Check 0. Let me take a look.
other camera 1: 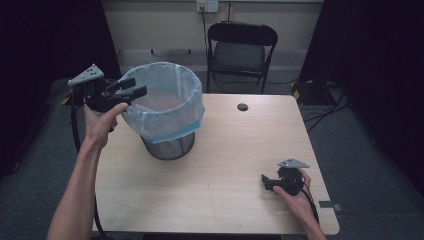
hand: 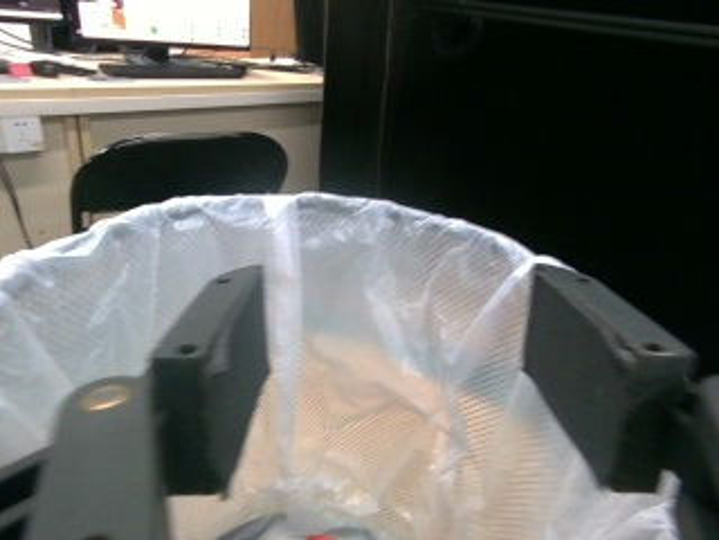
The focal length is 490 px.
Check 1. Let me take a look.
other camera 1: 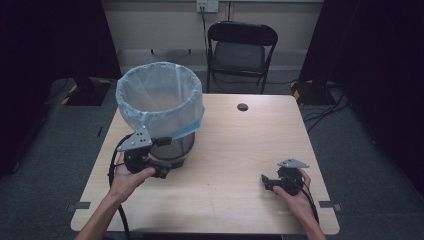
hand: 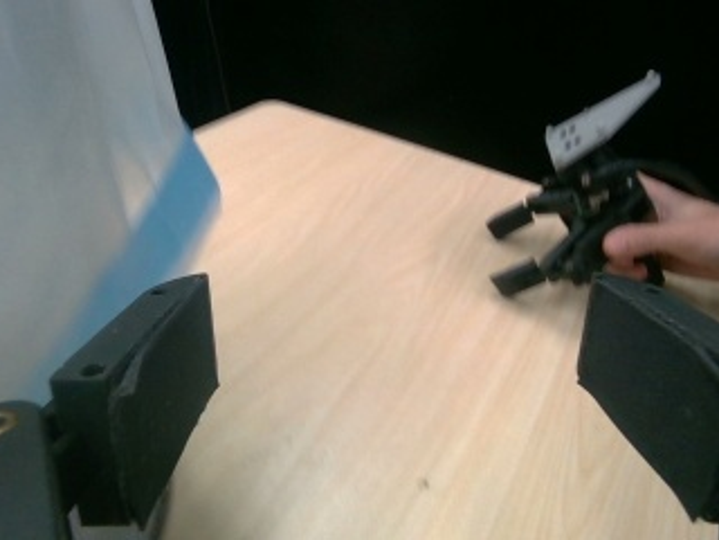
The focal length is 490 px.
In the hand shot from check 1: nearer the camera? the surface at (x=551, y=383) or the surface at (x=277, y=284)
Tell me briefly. the surface at (x=551, y=383)
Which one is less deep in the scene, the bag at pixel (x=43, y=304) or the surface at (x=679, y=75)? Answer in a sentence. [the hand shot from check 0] The bag at pixel (x=43, y=304) is in front.
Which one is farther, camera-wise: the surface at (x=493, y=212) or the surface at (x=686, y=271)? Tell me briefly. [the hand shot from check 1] The surface at (x=493, y=212).
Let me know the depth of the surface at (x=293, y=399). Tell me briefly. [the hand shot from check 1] Around 325mm.
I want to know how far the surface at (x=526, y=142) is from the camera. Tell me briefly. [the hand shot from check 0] Estimated at 1362mm.
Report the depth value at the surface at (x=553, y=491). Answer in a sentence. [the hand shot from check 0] I'd estimate 220mm.
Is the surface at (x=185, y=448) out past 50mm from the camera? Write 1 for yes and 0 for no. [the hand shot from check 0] 1
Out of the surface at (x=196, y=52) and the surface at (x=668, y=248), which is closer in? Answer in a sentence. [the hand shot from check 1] The closer one is the surface at (x=668, y=248).
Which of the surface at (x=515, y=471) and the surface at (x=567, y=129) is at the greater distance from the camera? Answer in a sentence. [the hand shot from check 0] The surface at (x=567, y=129) is the more distant one.
